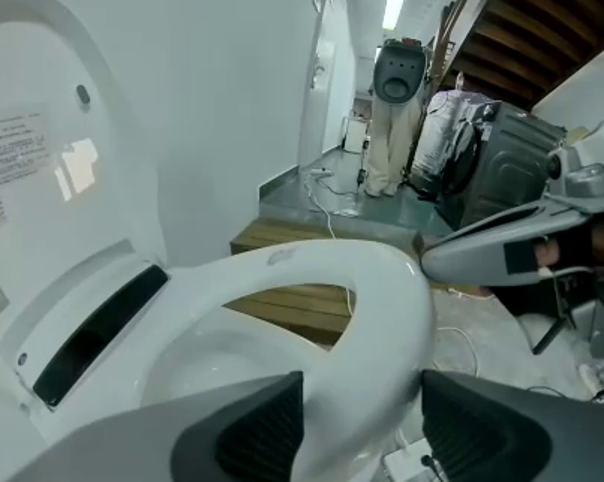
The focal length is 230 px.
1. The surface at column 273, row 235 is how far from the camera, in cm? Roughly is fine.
About 126 cm.
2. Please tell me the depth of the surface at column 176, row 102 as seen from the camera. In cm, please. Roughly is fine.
About 62 cm.
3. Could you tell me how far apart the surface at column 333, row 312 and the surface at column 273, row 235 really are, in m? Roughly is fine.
About 0.56 m.
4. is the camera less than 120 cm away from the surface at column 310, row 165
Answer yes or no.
No.
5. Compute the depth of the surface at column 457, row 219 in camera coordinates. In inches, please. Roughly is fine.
About 47 in.
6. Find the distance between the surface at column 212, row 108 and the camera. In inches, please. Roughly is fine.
About 31 in.
